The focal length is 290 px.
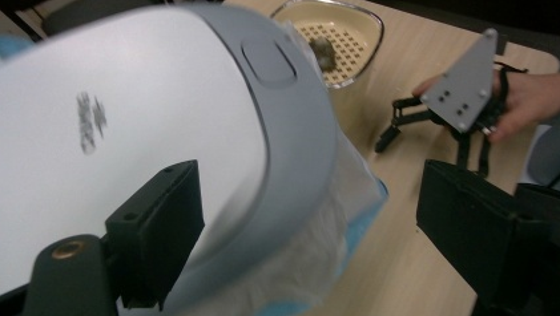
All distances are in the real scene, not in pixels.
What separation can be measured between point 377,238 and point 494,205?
11.76 inches

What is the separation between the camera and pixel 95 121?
6.12 inches

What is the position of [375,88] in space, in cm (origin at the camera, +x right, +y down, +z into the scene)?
(15.1, -11.0, 45.5)

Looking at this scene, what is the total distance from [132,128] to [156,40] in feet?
0.19

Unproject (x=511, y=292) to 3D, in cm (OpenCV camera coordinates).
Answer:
(5.4, 3.2, 6.7)

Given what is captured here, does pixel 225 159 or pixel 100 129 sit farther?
pixel 100 129

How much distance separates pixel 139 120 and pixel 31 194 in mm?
61

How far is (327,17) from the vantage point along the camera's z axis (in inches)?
15.02

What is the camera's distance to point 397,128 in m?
0.37

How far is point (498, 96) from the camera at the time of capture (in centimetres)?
28.0

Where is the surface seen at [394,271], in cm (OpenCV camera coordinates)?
(13.0, 12.9, 32.6)

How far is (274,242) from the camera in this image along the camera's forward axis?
11.6 cm

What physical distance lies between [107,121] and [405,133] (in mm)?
373

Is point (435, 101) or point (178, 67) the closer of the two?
point (178, 67)

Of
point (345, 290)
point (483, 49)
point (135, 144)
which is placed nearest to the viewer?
point (135, 144)

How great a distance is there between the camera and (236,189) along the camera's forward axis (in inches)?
4.85

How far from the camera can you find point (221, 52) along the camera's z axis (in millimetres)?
161

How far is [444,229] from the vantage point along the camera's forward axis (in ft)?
0.28

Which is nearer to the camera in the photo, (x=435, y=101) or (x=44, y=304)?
(x=44, y=304)

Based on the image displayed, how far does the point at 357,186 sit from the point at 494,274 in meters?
0.12

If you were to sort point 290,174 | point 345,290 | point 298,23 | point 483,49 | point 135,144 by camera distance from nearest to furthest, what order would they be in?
1. point 290,174
2. point 135,144
3. point 483,49
4. point 345,290
5. point 298,23

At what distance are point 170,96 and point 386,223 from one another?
29.6 centimetres

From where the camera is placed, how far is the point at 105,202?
0.423 ft
